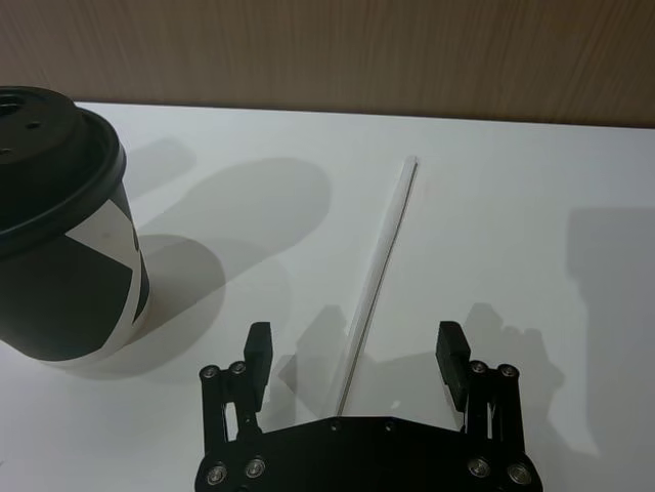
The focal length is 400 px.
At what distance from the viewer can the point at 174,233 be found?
254mm

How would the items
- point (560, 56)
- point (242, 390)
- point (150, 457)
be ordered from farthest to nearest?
point (560, 56) > point (150, 457) > point (242, 390)

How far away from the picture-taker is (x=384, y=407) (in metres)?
0.18

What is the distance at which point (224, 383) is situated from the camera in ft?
0.48

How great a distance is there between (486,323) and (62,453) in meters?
0.20

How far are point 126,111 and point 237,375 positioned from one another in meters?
0.31

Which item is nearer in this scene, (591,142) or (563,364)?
(563,364)

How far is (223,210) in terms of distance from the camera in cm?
26.9

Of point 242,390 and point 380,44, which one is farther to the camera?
point 380,44

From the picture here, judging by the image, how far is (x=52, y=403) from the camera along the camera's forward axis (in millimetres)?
179

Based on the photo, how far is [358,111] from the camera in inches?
14.34

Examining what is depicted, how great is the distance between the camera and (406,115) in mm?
364

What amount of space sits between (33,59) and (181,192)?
0.20 metres

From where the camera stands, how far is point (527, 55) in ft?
1.05

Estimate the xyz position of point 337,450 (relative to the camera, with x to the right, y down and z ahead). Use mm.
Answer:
(2, 54, 107)

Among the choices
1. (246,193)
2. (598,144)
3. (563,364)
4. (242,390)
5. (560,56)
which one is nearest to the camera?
(242,390)

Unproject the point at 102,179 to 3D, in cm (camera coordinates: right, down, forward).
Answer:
(-7.9, -2.3, 13.9)

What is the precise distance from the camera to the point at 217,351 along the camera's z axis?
0.651 ft

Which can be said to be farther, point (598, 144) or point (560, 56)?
point (598, 144)

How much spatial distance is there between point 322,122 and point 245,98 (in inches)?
2.95

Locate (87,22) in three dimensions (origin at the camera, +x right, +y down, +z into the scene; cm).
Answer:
(-19.4, -18.0, 32.0)

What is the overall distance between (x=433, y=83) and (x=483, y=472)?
0.32 meters

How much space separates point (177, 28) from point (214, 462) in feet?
1.08
